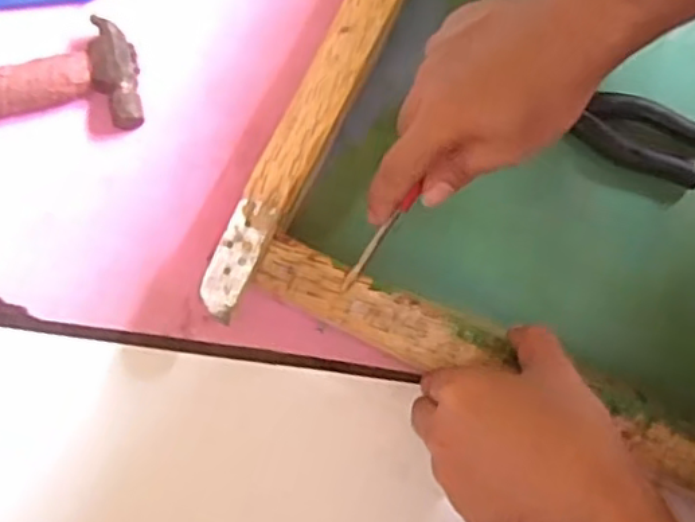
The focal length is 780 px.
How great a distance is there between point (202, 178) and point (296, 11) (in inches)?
5.46

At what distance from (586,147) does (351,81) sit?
0.16 metres

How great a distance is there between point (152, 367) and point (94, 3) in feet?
0.87

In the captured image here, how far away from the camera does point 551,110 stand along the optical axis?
1.350 ft

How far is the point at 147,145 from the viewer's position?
538 millimetres

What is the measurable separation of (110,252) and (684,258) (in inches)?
15.03

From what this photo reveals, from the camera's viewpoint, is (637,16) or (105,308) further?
(105,308)

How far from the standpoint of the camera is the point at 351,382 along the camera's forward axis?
0.50 meters

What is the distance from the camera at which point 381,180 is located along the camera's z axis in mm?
448

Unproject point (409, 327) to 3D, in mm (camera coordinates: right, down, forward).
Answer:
(37, 40, 471)

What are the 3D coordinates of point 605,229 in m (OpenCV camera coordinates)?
(0.172, -0.021, 0.527)

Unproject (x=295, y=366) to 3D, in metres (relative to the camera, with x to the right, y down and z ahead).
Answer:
(-0.034, 0.068, 0.504)

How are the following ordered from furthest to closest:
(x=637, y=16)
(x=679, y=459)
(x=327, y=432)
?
(x=327, y=432) > (x=679, y=459) > (x=637, y=16)

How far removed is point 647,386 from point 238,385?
261mm

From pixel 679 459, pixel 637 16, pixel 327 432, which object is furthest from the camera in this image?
pixel 327 432

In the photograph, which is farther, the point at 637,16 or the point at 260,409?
the point at 260,409

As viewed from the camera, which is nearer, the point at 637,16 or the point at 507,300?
the point at 637,16

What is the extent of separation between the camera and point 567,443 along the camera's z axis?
15.39 inches

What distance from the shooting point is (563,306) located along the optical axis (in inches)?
20.58

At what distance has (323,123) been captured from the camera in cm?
50.0

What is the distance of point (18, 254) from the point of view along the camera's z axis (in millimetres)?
516

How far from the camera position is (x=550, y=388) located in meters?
0.41

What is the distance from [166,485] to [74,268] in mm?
154
